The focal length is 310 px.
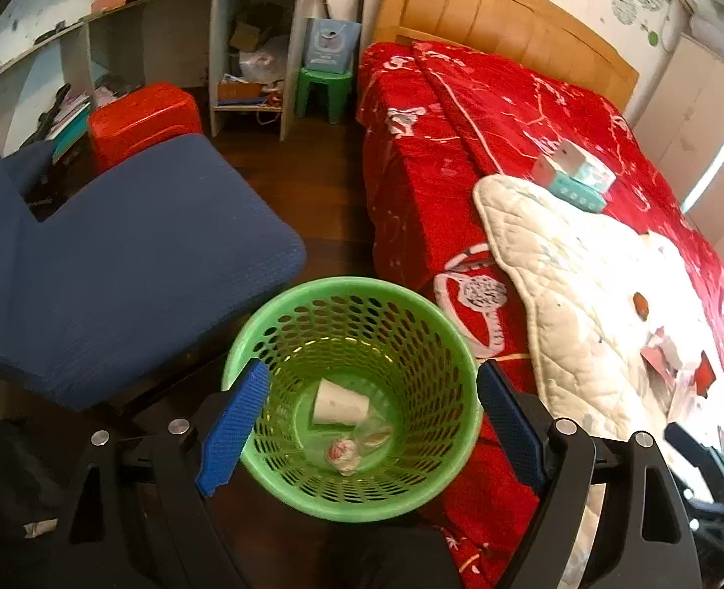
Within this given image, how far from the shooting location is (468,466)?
276mm

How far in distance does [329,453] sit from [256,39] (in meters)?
1.512

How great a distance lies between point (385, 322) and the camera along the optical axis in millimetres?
410

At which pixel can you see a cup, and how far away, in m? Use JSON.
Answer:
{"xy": [338, 403], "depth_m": 0.445}

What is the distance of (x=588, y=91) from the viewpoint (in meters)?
1.112

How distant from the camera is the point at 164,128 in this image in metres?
0.531

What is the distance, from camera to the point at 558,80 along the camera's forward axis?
1129 mm

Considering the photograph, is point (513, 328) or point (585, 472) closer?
point (585, 472)

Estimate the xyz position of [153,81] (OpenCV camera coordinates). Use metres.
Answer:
(-1.328, -1.299, 1.227)

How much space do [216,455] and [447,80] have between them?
102.2cm

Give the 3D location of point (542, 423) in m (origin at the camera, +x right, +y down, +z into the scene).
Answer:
(0.053, 0.039, 0.074)

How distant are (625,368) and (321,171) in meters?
1.212

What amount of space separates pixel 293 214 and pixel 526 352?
0.918m

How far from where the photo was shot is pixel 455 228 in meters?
0.449

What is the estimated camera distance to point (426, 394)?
15.81 inches

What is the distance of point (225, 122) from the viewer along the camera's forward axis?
4.076 feet

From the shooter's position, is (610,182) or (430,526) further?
(610,182)

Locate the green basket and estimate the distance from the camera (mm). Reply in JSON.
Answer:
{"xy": [251, 338], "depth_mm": 313}

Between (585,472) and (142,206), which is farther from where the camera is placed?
(142,206)
